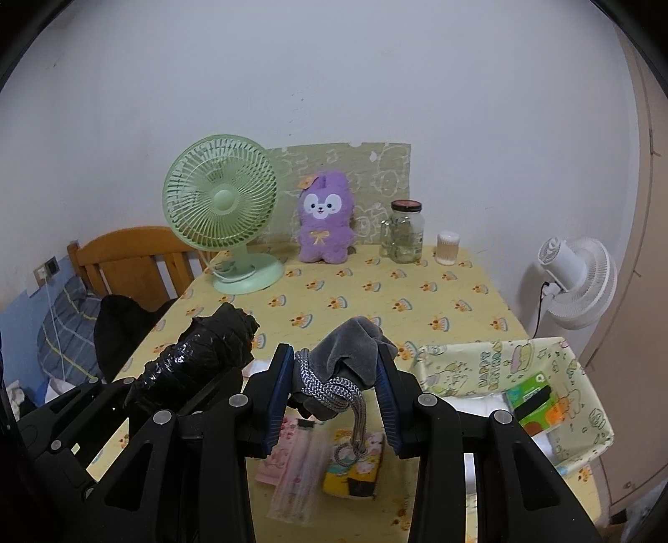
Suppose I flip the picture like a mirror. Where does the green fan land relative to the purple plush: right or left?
right

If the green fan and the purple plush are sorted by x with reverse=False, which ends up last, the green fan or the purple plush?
the purple plush

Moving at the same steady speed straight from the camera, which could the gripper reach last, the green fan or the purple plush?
the purple plush

